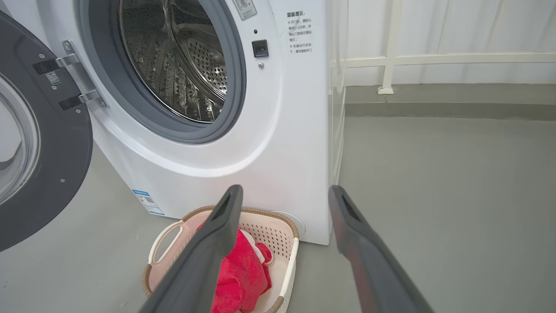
camera-to-surface at x=430, y=288 distance (centimeters) = 43.0
the surface at x=416, y=249 observed depth (centimeters) = 50.0
the surface at x=416, y=249 ↔ the surface at x=430, y=288 distance (centimeters) = 8.8
the surface at x=457, y=180/the surface at x=125, y=128 farther from lens = surface at x=457, y=180
the surface at x=457, y=180 ↔ the surface at x=259, y=78 distance (centimeters) = 68.5
range to the surface at x=259, y=78 (centimeters) = 34.0
point-to-point distance the surface at x=199, y=68–the surface at x=118, y=63 (centimeters) = 29.7
the surface at x=118, y=63 range from camera (centimeters) = 44.6
